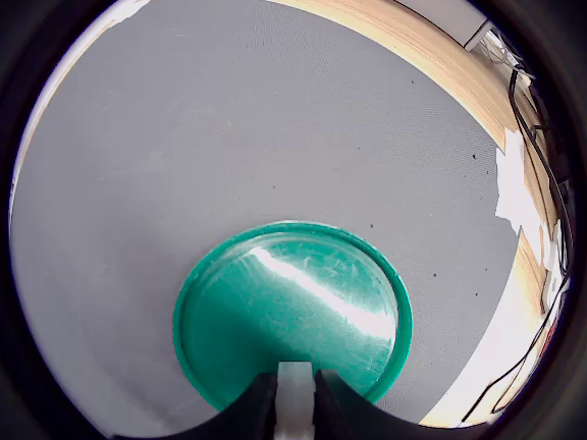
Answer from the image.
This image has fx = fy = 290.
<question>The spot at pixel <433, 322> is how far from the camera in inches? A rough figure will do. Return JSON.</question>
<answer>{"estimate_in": 4}</answer>
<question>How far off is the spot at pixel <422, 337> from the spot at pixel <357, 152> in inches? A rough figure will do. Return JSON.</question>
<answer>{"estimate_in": 3}</answer>
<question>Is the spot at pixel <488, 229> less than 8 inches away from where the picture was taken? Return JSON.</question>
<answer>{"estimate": true}</answer>
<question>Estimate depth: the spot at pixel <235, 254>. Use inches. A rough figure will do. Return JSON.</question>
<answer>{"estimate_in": 4}</answer>
